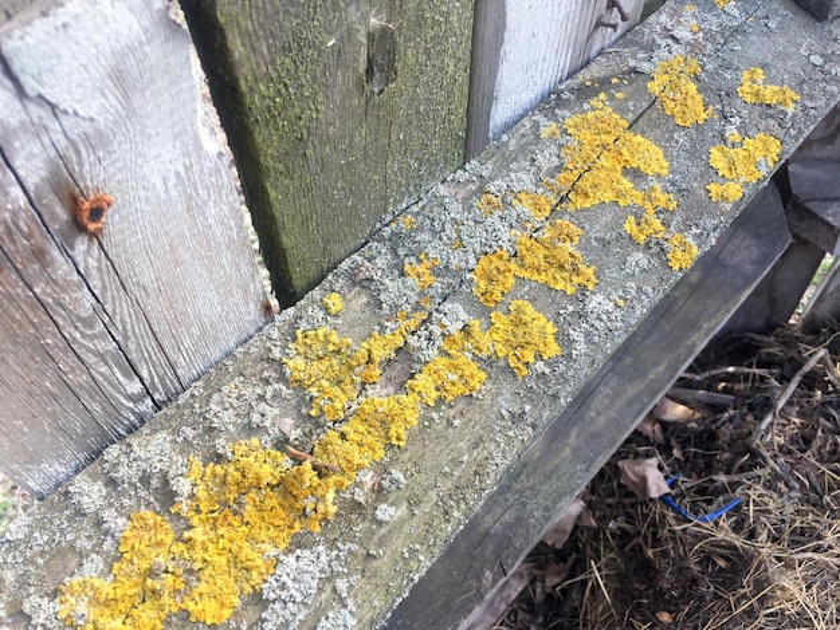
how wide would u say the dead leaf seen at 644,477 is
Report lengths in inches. 1.7 inches.
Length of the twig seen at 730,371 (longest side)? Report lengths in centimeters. 11.4 centimeters.
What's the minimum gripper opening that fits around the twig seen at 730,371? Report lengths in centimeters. 0.8 centimeters.
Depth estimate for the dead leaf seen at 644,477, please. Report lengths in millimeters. 1038 millimeters.
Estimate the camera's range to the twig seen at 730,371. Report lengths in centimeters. 111.3 centimeters.
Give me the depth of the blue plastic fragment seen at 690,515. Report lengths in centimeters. 101.3 centimeters.
